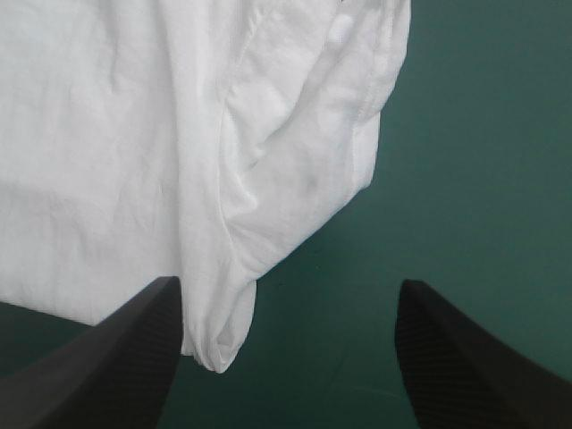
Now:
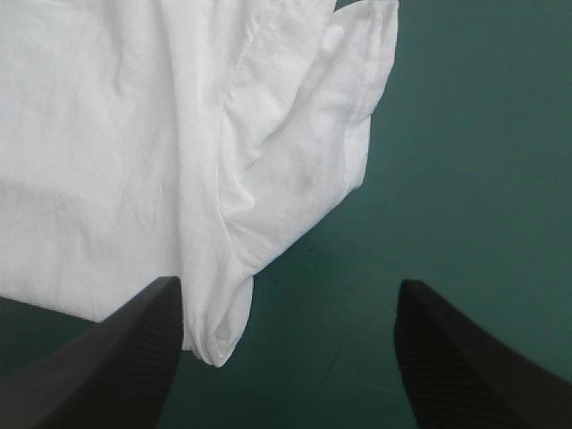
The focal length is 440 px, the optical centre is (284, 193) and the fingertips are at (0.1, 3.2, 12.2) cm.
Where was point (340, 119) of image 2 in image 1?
[348, 115]
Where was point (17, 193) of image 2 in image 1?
[10, 194]
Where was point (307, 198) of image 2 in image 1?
[312, 200]
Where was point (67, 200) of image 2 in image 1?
[62, 201]
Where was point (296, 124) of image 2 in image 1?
[301, 121]
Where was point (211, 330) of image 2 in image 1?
[212, 336]
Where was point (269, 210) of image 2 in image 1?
[273, 212]
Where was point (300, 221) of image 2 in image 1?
[305, 223]
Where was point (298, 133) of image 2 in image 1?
[303, 131]
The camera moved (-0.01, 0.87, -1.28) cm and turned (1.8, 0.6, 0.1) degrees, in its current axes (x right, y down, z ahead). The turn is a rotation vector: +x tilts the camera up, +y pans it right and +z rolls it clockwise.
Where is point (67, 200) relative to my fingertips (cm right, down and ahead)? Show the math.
Match in image 1: (62, 201)
Lens distortion: small
With the camera's turn undone = (62, 201) rotated by (-1.8, -0.6, -0.1) degrees = (56, 215)
Disparity in y = 215 - 200 = 15 px
Pixels from centre = 215 - 193 = 22 px
Depth = (focal length · move down - pixels from centre · move ahead) / disparity = (440 · 0.87 - 22 · (-1.28)) / 15 = (382.8 - (-28.16)) / 15 = 410.96 / 15 = 27.4 cm
Right of the camera = (x - centre x) · depth / focal length = (67 - 284) · 27.4 / 440 = -13.5 cm
Down from the camera = (y - centre y) · depth / focal length = (200 - 193) · 27.4 / 440 = 0.4 cm
From the fingertips = (right, down, depth) - fingertips = (-13.5, 0.4, 27.4) - (0.1, 3.2, 12.2) = (-13.6, -2.8, 15.2) cm
Would the fingertips close on that exact spot? no
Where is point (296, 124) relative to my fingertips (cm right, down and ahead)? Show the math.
Match in image 1: (301, 121)
Lens distortion: small
With the camera's turn undone = (301, 121) rotated by (-1.8, -0.6, -0.1) degrees = (296, 135)
Disparity in y = 135 - 124 = 11 px
Pixels from centre = 135 - 193 = -58 px
Depth = (focal length · move down - pixels from centre · move ahead) / disparity = (440 · 0.87 - (-58) · (-1.28)) / 11 = (382.8 - 74.24) / 11 = 308.56 / 11 = 28.1 cm
Right of the camera = (x - centre x) · depth / focal length = (296 - 284) · 28.1 / 440 = 0.8 cm
Down from the camera = (y - centre y) · depth / focal length = (124 - 193) · 28.1 / 440 = -4.4 cm
From the fingertips = (right, down, depth) - fingertips = (0.8, -4.4, 28.1) - (0.1, 3.2, 12.2) = (0.7, -7.6, 15.9) cm
Would the fingertips close on that exact spot? no
